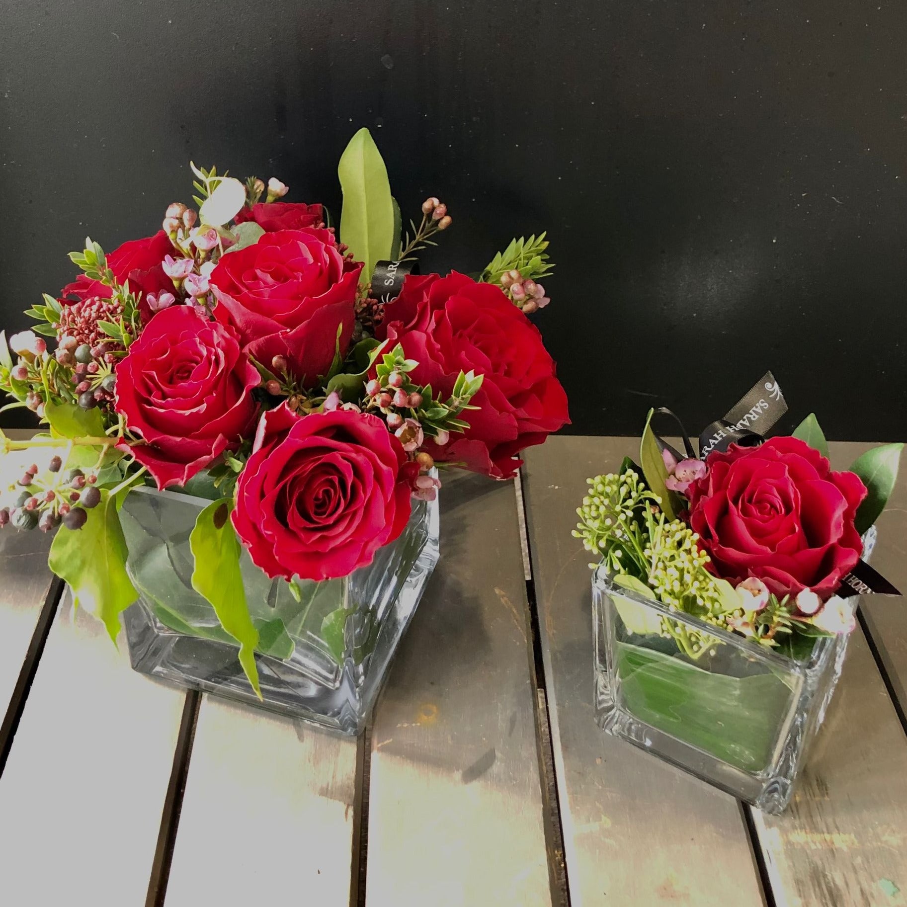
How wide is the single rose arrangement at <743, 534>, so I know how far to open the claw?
It measures about 0.106 m.
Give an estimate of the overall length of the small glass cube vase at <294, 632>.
I'd put the small glass cube vase at <294, 632> at 0.113 m.
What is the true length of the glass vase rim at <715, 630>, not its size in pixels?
0.091 m.
